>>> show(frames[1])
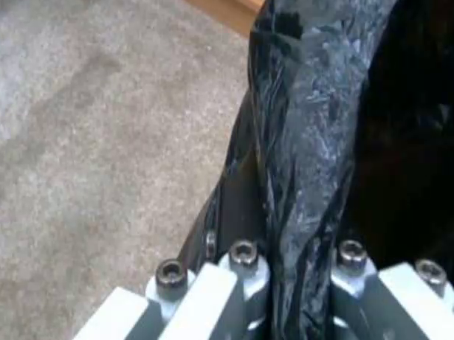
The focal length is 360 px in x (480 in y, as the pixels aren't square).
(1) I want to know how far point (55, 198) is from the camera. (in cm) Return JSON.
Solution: {"value_cm": 44.9}
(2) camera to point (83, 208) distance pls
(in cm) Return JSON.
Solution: {"value_cm": 45.3}
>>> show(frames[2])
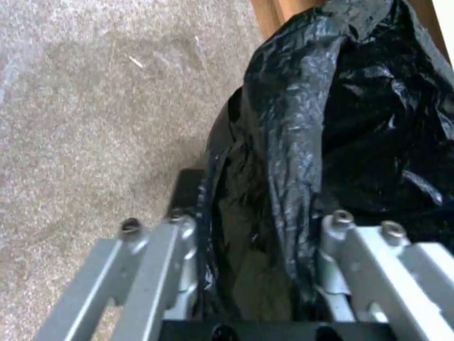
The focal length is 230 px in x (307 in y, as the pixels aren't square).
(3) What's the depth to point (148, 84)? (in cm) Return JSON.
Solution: {"value_cm": 33.4}
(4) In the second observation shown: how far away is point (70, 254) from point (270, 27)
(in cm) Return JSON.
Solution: {"value_cm": 48.9}
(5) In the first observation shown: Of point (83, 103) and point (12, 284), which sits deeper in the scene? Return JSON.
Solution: {"value": "point (83, 103)"}
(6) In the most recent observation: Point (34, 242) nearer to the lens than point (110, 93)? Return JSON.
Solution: {"value": true}
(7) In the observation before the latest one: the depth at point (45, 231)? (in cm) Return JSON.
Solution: {"value_cm": 42.6}
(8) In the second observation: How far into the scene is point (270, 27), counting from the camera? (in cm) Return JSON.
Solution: {"value_cm": 51.8}
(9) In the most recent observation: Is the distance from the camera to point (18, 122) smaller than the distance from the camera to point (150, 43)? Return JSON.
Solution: {"value": true}
